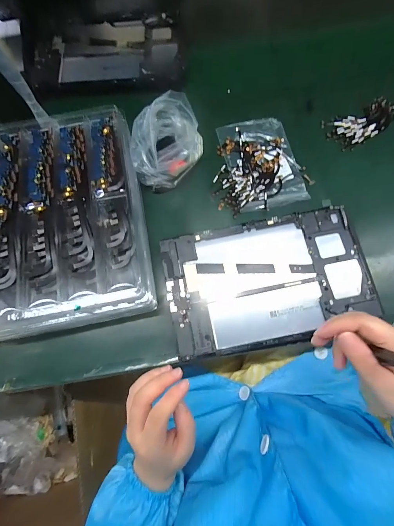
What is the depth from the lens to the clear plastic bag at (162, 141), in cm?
39.0
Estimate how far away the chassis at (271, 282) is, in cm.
33.8
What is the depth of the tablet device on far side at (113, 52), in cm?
45.8
